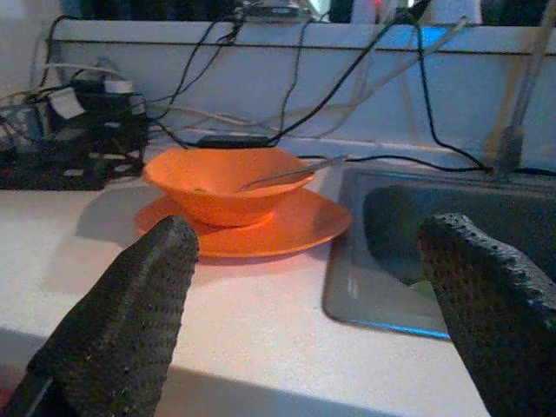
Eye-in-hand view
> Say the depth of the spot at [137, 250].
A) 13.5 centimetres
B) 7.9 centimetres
B)
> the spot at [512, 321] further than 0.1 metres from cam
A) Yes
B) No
B)
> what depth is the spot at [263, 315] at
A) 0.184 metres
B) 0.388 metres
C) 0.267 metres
C)
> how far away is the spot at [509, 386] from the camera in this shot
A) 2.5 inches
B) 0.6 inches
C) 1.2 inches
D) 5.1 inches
A)
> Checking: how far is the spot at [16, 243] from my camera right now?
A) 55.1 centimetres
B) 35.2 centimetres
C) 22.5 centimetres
B)
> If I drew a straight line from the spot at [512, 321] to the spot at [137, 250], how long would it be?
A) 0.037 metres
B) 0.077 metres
B)
